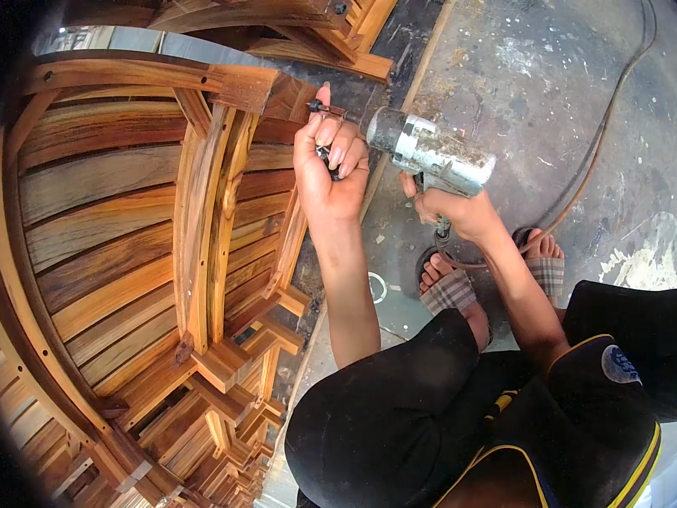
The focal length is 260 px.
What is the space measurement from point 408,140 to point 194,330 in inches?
16.85

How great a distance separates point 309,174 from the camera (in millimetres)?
246

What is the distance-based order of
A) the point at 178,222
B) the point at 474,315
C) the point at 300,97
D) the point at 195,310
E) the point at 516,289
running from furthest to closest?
the point at 474,315 > the point at 195,310 > the point at 178,222 > the point at 516,289 > the point at 300,97

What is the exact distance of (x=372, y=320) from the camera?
34.5 centimetres

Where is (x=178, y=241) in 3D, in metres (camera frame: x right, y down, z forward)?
(-0.223, -0.018, 0.310)

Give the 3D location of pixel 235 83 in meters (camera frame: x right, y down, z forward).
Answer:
(-0.107, -0.166, 0.201)

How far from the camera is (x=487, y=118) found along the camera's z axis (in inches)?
15.49

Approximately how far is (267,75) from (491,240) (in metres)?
0.284

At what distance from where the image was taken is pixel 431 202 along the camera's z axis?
9.56 inches

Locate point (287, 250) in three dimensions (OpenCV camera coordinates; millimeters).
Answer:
(-125, -9, 629)

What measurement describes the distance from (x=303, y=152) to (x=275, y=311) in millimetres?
631

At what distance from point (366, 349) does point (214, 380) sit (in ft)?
0.959

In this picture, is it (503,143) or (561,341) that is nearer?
(561,341)

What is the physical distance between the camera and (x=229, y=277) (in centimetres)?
49.7

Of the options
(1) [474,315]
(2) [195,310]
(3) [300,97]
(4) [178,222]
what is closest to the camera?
(3) [300,97]

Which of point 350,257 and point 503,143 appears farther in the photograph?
point 503,143

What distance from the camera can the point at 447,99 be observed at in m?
0.412

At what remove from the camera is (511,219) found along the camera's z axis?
43.4 cm

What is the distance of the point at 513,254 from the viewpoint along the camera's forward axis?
256 millimetres

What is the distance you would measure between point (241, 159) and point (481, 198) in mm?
288

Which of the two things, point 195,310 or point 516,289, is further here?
point 195,310

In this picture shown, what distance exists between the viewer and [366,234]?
57.7 cm

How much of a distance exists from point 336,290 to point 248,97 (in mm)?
233
